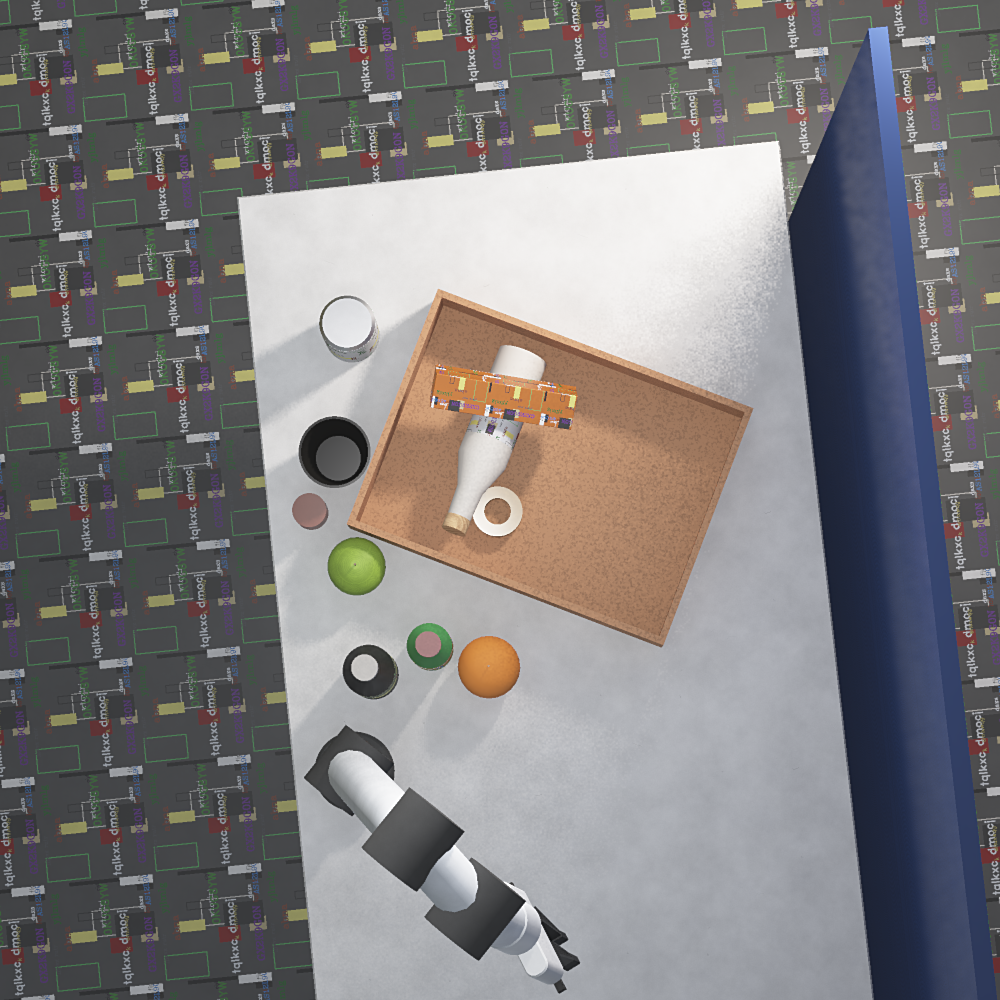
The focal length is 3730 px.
the surface at (331, 663) depth (from camera) ... 4.47 metres.
the cylinder at (310, 511) distance from viewpoint ... 4.44 metres.
estimated depth of the cup at (334, 452) ... 4.49 metres.
the surface at (579, 583) distance to camera ... 4.47 metres.
distance from camera to the bottle at (488, 443) ... 4.41 metres.
the cylinder at (310, 511)–the cup at (334, 452) distance ... 0.09 metres.
